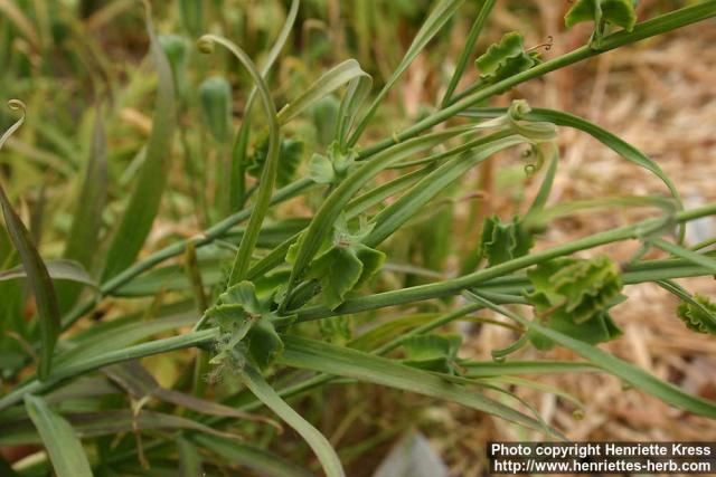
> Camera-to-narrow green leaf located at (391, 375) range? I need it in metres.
approx. 0.392 meters
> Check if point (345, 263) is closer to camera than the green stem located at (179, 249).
yes
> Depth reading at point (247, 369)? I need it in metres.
approx. 0.385 meters
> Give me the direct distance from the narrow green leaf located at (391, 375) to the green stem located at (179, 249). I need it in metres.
approx. 0.114 meters
